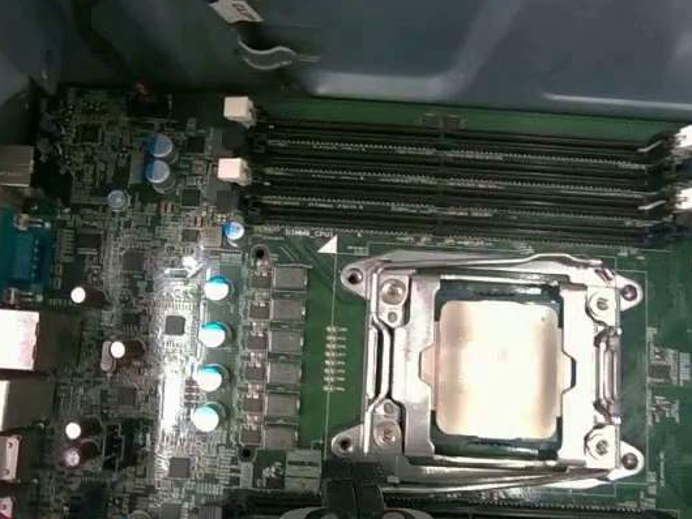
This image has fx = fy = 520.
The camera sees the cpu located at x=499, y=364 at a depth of 0.17 m.
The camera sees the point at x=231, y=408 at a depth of 0.17 m.
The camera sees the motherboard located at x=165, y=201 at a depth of 0.18 m.
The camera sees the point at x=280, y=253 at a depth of 0.18 m.
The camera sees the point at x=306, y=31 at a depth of 0.16 m.
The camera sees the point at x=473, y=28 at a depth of 0.15 m.
